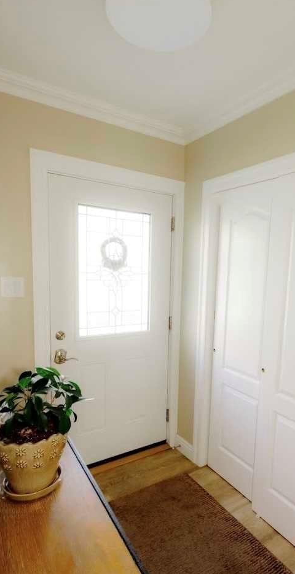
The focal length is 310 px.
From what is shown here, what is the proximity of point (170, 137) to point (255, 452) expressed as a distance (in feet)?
7.34

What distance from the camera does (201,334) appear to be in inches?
89.0

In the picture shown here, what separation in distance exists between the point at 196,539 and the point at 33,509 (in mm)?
1149

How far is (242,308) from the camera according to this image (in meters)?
1.99

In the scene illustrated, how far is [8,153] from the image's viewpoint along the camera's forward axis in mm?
1811

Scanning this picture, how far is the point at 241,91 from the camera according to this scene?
1.83 metres

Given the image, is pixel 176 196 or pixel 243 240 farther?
pixel 176 196

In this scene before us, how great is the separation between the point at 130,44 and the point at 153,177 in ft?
2.93

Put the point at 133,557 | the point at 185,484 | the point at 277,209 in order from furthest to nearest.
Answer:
the point at 185,484 → the point at 277,209 → the point at 133,557

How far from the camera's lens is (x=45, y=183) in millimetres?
1912

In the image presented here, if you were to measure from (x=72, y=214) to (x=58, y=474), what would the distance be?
147 cm

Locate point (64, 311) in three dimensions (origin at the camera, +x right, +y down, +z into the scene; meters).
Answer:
(-0.54, 0.16, 2.04)

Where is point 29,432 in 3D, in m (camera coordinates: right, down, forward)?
(-0.40, 0.50, 1.05)

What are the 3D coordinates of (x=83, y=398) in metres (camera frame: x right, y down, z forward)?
(-0.25, 0.44, 1.20)

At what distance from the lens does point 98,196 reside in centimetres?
211

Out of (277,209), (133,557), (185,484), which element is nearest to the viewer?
(133,557)

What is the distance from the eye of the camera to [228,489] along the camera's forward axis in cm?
205

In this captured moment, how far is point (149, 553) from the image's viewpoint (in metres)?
1.56

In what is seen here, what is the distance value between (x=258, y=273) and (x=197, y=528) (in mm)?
1538

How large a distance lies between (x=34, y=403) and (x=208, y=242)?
5.18 feet

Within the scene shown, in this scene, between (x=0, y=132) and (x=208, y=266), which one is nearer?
(x=0, y=132)

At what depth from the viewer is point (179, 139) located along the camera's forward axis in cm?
239

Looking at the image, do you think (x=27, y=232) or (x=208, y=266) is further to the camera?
(x=208, y=266)
